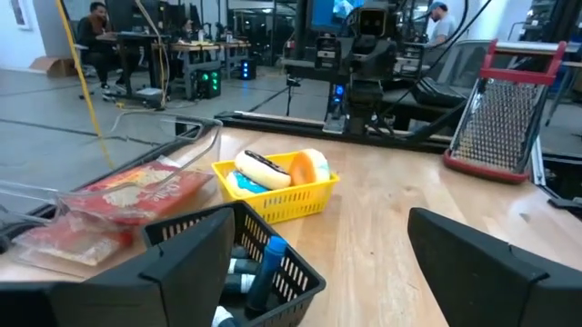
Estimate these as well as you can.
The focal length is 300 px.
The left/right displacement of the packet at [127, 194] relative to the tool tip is 21 cm left.
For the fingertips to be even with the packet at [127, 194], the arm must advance 23 cm.
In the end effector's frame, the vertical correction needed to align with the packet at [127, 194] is 10 cm down.
